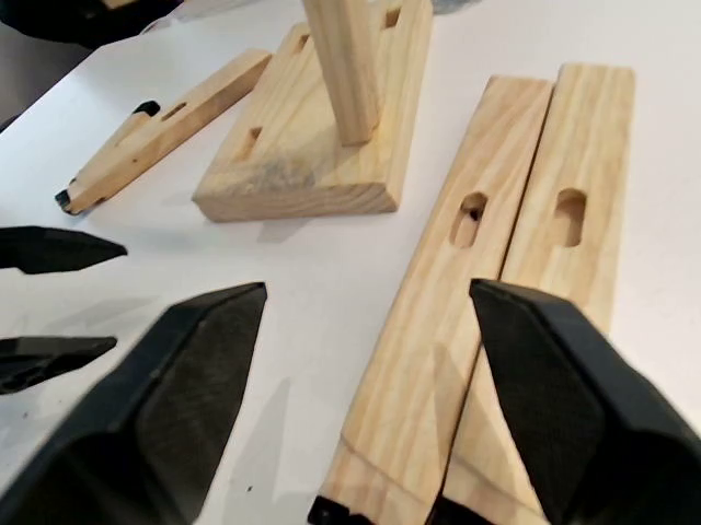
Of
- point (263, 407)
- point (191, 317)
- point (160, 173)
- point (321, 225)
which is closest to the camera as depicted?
point (191, 317)

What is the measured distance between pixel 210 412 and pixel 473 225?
0.13m

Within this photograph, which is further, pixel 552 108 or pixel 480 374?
pixel 552 108

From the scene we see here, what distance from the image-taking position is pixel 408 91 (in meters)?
0.21

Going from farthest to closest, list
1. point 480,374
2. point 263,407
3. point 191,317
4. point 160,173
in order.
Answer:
point 160,173 > point 263,407 > point 480,374 > point 191,317

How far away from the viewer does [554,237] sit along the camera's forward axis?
0.13m

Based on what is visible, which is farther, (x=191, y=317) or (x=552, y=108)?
(x=552, y=108)

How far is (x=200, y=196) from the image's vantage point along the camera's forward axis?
0.22 meters

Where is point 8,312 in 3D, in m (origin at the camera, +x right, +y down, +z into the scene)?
(-0.275, 0.025, 0.260)

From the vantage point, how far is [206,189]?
220mm

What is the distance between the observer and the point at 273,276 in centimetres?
19.4

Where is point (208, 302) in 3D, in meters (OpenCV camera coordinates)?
(-0.032, 0.005, 0.073)

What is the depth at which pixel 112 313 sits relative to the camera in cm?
21.9

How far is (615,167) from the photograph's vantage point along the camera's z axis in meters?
0.14

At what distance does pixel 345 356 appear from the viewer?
154mm

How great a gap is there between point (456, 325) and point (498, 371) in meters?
0.04

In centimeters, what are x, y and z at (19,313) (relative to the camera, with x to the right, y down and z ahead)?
(-25.9, 2.5, 25.4)

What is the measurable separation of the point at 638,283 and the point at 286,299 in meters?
0.16

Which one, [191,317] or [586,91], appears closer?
[191,317]

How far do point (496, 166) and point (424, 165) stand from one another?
0.05 meters

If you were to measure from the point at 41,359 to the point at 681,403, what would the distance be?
0.24 m

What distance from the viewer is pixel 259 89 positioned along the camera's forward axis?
276 millimetres

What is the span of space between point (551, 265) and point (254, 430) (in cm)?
14.2
